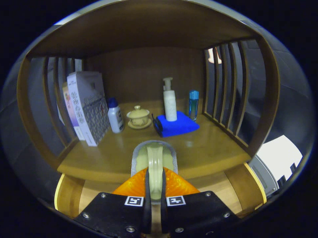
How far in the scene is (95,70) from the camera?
368 mm

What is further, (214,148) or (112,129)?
(112,129)

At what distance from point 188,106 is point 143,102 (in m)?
0.204

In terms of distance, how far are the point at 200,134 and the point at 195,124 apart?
41 mm

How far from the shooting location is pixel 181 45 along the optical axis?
0.342 meters

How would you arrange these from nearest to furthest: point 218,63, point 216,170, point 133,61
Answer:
1. point 216,170
2. point 218,63
3. point 133,61

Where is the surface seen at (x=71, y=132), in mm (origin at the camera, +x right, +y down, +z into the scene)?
(-297, 50, 277)

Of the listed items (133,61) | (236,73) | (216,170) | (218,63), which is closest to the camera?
(216,170)

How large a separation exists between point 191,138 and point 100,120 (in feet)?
0.997

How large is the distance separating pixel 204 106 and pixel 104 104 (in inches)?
16.95

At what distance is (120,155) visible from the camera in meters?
0.252

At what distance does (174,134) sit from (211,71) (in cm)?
33.7

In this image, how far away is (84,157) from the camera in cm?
23.1

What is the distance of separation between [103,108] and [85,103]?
11.8 cm

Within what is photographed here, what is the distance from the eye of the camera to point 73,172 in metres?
0.171

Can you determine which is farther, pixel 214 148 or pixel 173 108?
pixel 173 108

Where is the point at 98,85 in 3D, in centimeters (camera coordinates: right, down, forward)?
(-21.2, -13.9, 32.3)

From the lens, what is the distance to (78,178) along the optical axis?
0.163 m

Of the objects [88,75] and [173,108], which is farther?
[173,108]

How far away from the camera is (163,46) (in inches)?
14.02

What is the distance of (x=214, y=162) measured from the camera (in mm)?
210

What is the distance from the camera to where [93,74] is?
0.285 meters

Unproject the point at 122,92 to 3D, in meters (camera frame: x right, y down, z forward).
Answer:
(-0.153, -0.129, 0.428)
